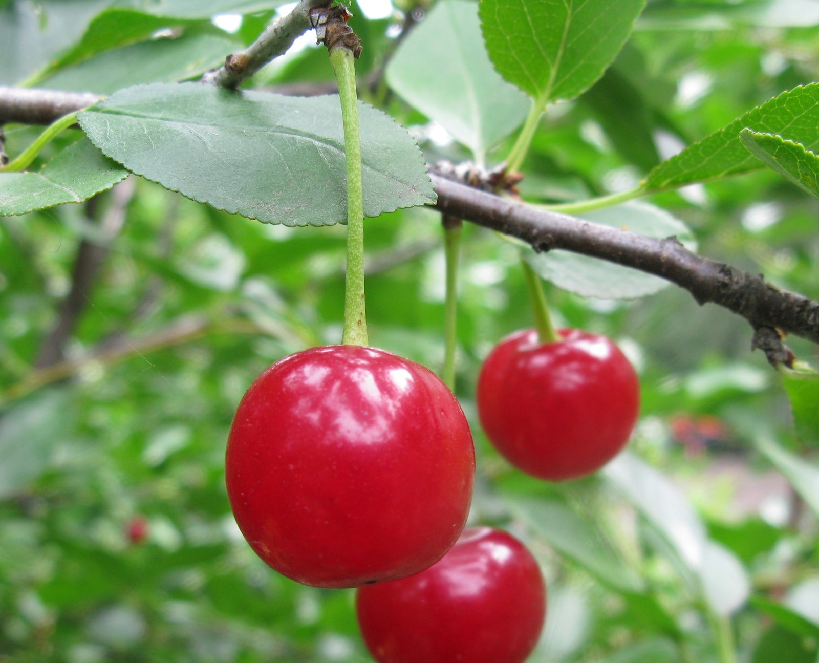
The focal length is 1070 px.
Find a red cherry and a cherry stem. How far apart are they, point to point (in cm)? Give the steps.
Red cherry: at (349, 466), depth ≈ 8.8 cm
Cherry stem: at (354, 199), depth ≈ 9.3 cm
Gap across the image ≈ 2.2 cm
Depth gap = 9.3 - 8.8 = 0.5 cm
Distance = √(gap across the image² + depth gap²) = √(2.2² + 0.5²) = 2.3 cm
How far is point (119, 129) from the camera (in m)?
0.099
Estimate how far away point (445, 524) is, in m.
0.091
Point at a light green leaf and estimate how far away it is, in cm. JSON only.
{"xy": [258, 151], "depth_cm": 9.9}
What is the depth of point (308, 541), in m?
0.089
